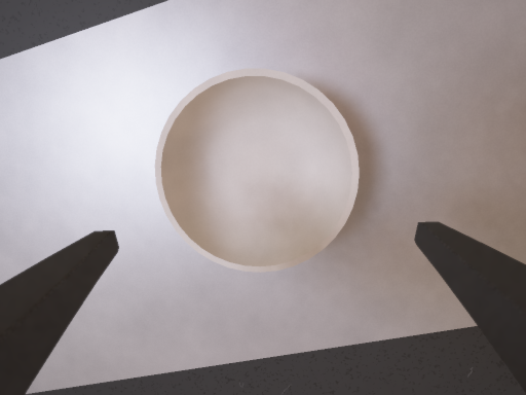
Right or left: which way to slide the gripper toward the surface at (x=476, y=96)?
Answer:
right
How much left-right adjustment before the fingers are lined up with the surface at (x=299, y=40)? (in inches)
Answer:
right by 0.7 in
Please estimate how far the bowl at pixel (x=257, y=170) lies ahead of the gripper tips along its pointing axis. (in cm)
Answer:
7.2 cm
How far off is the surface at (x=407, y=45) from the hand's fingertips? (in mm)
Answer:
120 mm
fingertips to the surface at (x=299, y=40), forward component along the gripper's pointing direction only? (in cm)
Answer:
8.7 cm
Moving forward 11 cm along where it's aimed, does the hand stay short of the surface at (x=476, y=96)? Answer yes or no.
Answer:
no
